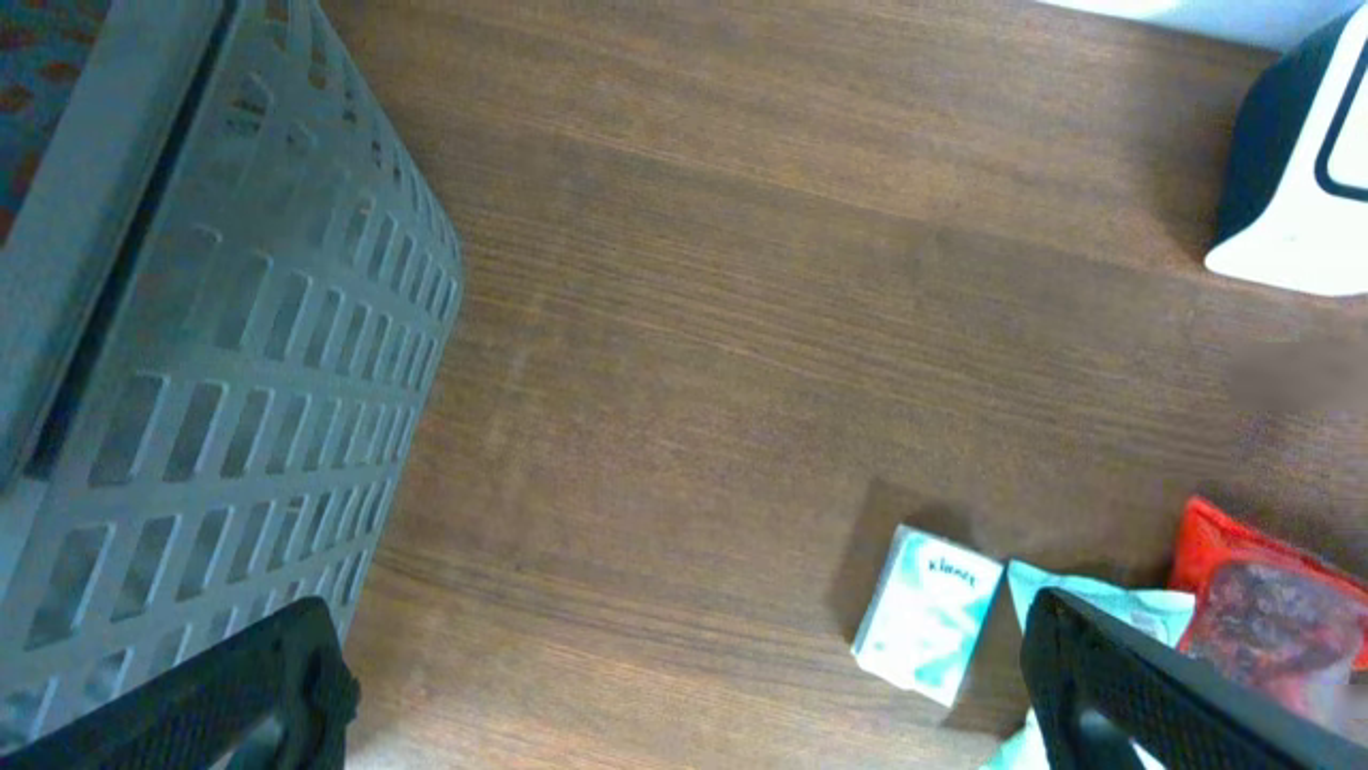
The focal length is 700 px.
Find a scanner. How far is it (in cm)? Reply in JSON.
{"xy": [1304, 193], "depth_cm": 33.1}
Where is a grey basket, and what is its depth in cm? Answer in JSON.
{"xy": [193, 321], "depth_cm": 17.3}
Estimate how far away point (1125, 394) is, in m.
0.388
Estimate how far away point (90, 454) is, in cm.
15.2
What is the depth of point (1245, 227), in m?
0.354
